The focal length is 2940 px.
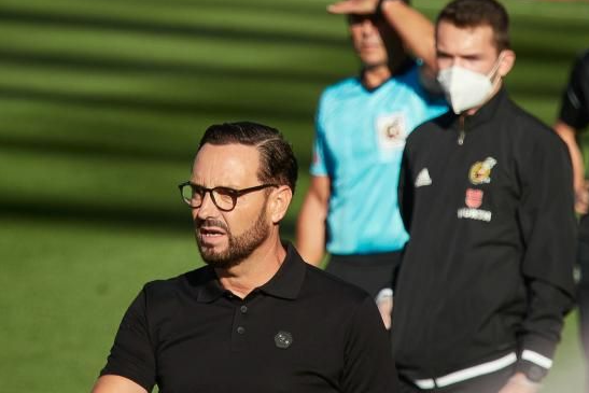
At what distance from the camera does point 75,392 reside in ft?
46.9

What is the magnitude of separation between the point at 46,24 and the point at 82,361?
1694 cm

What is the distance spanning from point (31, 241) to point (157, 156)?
13.1ft

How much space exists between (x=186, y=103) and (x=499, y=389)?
1616 centimetres

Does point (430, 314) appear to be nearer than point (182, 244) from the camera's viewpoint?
Yes

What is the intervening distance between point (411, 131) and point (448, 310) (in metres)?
0.82

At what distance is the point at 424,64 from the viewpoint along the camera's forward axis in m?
11.0

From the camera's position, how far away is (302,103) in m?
25.7

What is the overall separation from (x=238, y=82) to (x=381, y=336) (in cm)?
2012

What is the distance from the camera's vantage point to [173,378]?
268 inches

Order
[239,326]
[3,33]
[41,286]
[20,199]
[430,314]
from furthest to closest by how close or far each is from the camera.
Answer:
[3,33] > [20,199] > [41,286] > [430,314] > [239,326]

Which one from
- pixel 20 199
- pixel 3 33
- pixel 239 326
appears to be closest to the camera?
pixel 239 326

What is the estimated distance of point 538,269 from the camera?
949 centimetres

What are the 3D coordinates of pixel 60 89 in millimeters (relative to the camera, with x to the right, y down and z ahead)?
(-2077, -948, 26215)

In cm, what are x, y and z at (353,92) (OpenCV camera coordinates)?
(23, -40, 1126)

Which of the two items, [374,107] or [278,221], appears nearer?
[278,221]

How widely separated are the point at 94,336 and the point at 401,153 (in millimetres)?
5131

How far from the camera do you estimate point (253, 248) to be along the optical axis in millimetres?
6956

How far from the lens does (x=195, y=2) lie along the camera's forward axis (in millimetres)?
35312

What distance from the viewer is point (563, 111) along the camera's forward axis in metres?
13.1

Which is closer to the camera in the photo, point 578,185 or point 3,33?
point 578,185

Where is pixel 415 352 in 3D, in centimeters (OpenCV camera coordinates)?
(39, 51, 952)

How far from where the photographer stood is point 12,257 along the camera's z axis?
1802cm
